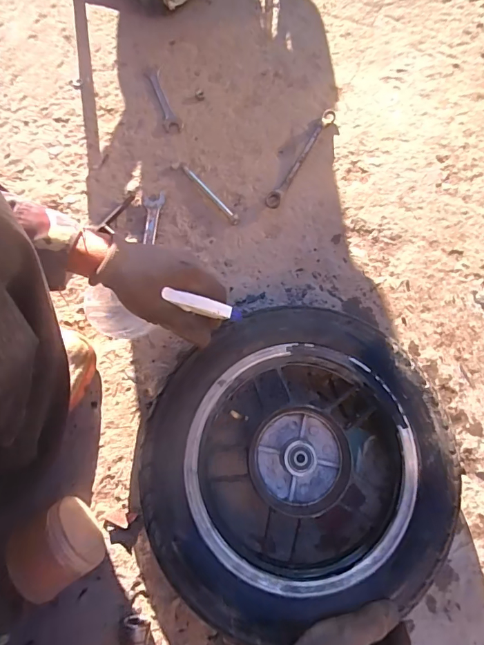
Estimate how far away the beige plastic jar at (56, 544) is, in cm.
46.1
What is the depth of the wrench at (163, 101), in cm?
72.7
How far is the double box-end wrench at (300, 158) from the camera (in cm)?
68.2
